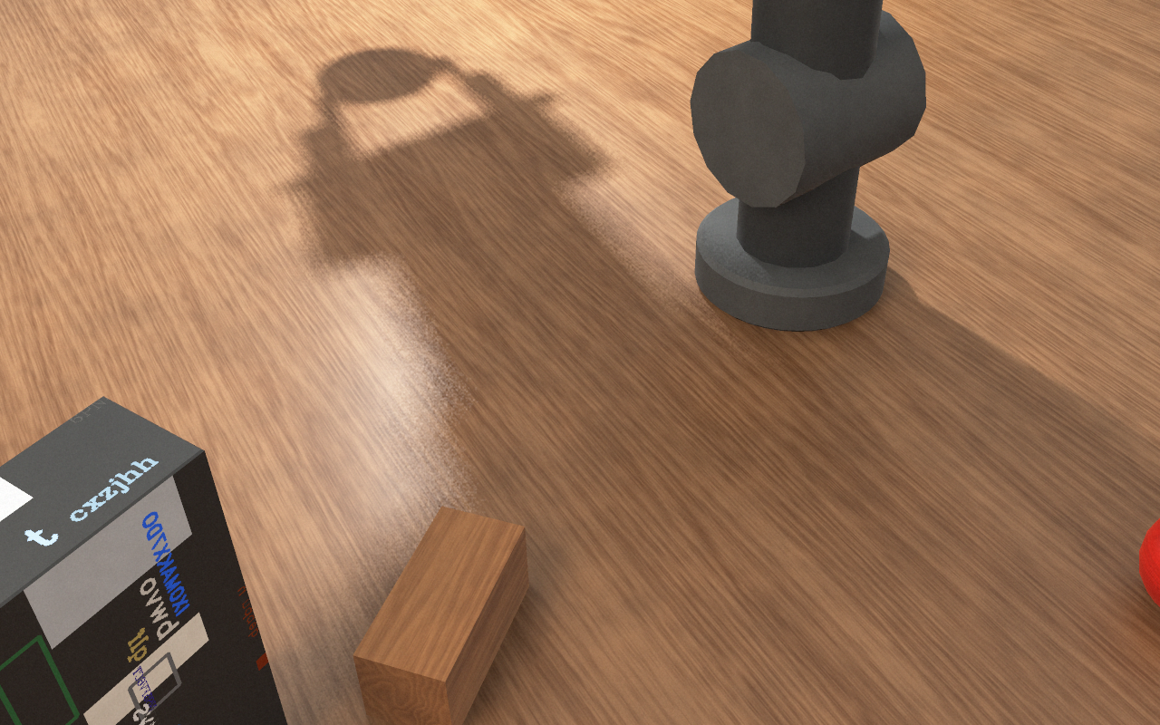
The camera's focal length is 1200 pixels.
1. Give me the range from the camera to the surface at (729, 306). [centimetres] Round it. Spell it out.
Eighty centimetres
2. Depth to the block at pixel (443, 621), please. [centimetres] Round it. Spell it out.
Fifty-six centimetres
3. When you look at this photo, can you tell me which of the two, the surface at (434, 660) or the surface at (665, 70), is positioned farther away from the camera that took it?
The surface at (665, 70)
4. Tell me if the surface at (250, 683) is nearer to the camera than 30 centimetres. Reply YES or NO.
NO
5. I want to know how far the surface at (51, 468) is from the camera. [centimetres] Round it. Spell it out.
Forty-three centimetres
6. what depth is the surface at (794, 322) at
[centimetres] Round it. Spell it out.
Seventy-eight centimetres
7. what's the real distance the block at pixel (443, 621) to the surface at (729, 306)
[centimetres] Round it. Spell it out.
Thirty-three centimetres
